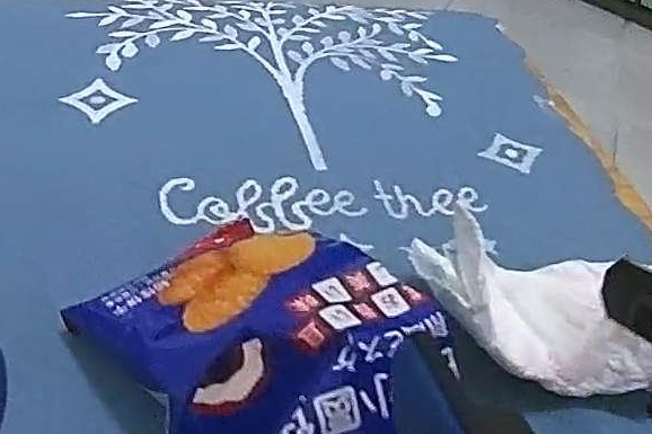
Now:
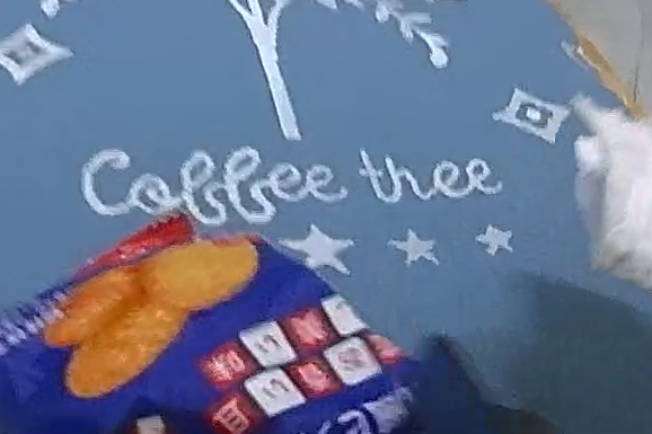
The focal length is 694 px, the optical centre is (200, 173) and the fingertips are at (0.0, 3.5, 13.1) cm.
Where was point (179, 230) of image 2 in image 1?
[246, 231]
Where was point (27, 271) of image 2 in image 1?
[120, 262]
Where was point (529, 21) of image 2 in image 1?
[509, 81]
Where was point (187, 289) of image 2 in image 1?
[265, 261]
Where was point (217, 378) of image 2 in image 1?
[299, 311]
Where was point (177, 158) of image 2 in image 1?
[232, 184]
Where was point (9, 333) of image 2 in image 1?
[127, 299]
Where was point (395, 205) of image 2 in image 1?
[403, 221]
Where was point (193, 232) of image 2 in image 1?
[256, 233]
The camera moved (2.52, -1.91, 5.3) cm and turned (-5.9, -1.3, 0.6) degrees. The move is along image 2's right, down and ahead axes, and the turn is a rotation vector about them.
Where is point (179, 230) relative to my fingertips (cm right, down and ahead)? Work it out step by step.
Same point in image 1: (246, 231)
Lens distortion: small
With the camera's turn undone = (246, 231) rotated by (5.9, 1.3, -0.6) degrees = (262, 159)
Parallax in x = 262 - 179 = 83 px
Pixels from centre = 262 - 200 = 62 px
Depth = (focal length × move right - pixels from centre × move ahead) / parallax = (694 × 2.52 - 62 × 5.3) / 83 = (1748.88 - 328.6) / 83 = 1420.28 / 83 = 17.1 cm
Right of the camera = (x - centre x) × depth / focal length = (179 - 200) × 17.1 / 694 = -0.5 cm
Down from the camera = (y - centre y) × depth / focal length = (230 - 173) × 17.1 / 694 = 1.4 cm
From the fingertips = (right, down, depth) - fingertips = (-0.5, 1.4, 17.1) - (0.0, 3.5, 13.1) = (-0.5, -2.1, 4.0) cm
If I closed now, would that point be between the fingertips? no
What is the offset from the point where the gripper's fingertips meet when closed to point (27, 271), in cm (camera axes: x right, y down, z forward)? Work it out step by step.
Same point in image 1: (120, 262)
Lens distortion: small
With the camera's turn undone = (120, 262) rotated by (5.9, 1.3, -0.6) degrees = (137, 191)
Parallax in x = 137 - 27 = 110 px
Pixels from centre = 137 - 200 = -63 px
Depth = (focal length × move right - pixels from centre × move ahead) / parallax = (694 × 2.52 - (-63) × 5.3) / 110 = (1748.88 - (-333.9)) / 110 = 2082.78 / 110 = 18.9 cm
Right of the camera = (x - centre x) × depth / focal length = (27 - 200) × 18.9 / 694 = -4.7 cm
Down from the camera = (y - centre y) × depth / focal length = (271 - 173) × 18.9 / 694 = 2.7 cm
From the fingertips = (right, down, depth) - fingertips = (-4.7, 2.7, 18.9) - (0.0, 3.5, 13.1) = (-4.7, -0.8, 5.8) cm
If I closed now, would that point be between the fingertips? no
